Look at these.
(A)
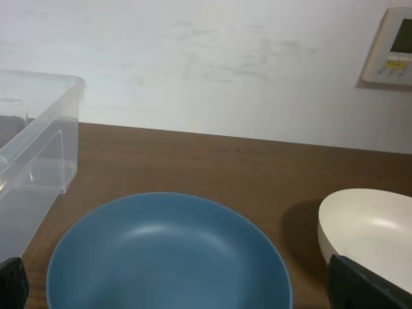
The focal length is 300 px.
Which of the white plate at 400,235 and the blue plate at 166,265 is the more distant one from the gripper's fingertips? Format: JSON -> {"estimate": "white plate"}
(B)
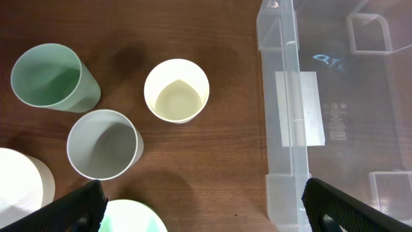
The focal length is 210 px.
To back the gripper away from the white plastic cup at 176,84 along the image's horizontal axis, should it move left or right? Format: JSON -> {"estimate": "right"}
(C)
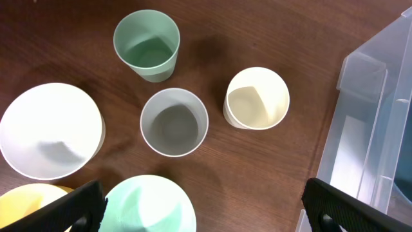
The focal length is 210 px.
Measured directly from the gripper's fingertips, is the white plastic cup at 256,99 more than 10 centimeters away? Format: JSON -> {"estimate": true}
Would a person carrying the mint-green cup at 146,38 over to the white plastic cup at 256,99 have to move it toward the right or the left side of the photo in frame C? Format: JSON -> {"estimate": "right"}
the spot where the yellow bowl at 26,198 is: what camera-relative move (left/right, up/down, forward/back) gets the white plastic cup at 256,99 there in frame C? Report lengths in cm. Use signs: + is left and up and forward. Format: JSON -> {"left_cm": 30.5, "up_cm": -13.1, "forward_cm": -5.9}
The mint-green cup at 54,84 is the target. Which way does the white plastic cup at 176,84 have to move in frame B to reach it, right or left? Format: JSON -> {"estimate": "left"}
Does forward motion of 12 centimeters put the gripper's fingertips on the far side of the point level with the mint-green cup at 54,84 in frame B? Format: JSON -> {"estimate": false}
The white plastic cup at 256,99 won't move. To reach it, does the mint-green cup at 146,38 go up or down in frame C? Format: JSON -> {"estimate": "down"}
